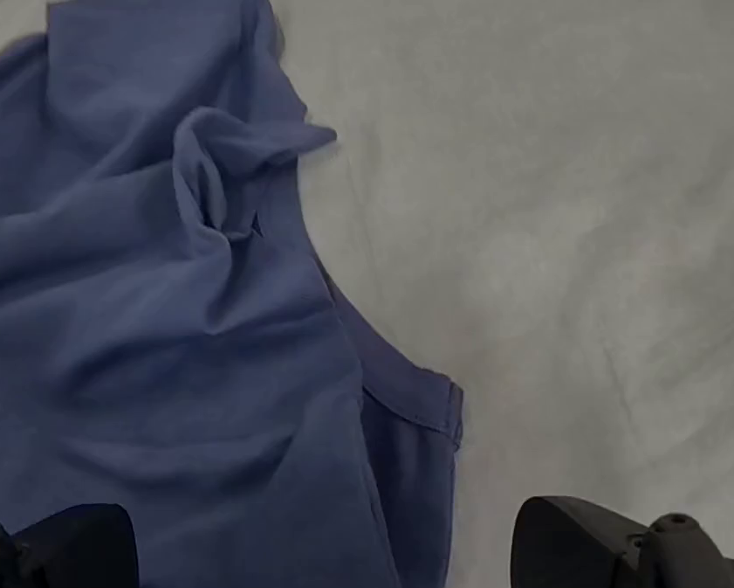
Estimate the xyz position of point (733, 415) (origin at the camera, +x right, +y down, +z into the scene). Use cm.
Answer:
(12.6, 4.2, 13.8)

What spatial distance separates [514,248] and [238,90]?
0.486ft

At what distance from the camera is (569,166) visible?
197 mm

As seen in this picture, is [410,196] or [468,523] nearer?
[468,523]

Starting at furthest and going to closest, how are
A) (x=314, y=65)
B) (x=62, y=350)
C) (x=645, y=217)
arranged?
(x=314, y=65)
(x=645, y=217)
(x=62, y=350)

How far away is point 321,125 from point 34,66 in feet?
0.576

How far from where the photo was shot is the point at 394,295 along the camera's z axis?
170mm

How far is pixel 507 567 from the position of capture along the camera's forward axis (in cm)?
12.2

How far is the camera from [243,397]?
0.173 meters

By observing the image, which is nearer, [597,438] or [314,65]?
[597,438]

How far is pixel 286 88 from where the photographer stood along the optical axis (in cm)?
22.7

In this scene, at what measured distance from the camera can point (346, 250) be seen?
18.1 cm

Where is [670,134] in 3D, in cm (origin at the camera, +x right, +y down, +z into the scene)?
(14.9, -7.6, 20.5)

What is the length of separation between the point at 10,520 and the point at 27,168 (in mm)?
164

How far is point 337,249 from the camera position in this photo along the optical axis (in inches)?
7.13

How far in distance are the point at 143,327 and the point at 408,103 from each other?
0.155 m

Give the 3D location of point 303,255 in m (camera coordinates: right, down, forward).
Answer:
(-0.023, -0.014, 0.177)

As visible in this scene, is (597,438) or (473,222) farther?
(473,222)

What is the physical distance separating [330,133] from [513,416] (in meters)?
0.143

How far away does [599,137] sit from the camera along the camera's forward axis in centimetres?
20.5

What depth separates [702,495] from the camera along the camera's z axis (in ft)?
0.412

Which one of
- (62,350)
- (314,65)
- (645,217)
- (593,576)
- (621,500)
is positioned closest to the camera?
(593,576)

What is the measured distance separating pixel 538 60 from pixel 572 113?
0.045m
